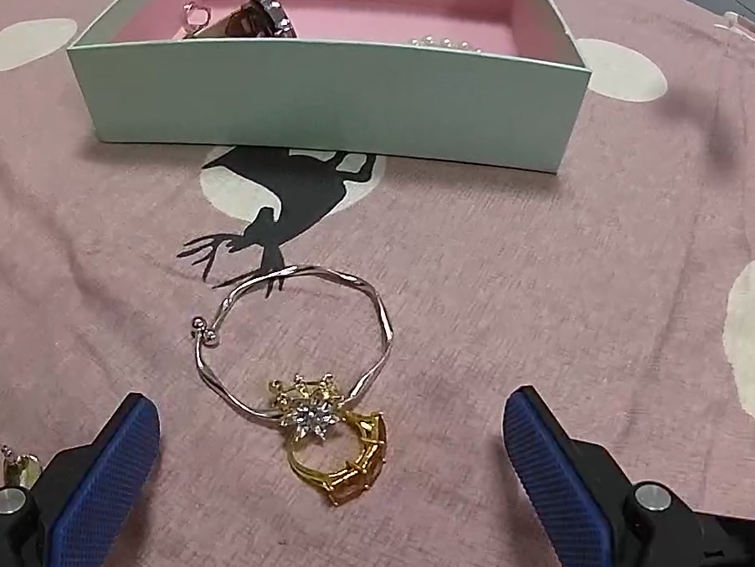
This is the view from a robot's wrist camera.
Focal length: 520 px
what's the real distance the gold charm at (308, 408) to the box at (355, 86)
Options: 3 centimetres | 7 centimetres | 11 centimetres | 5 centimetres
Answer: 11 centimetres
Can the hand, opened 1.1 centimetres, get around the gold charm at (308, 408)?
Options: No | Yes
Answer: No
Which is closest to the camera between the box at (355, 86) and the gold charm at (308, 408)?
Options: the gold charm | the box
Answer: the gold charm
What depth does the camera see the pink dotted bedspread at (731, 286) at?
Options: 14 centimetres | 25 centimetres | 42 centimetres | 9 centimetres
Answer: 14 centimetres
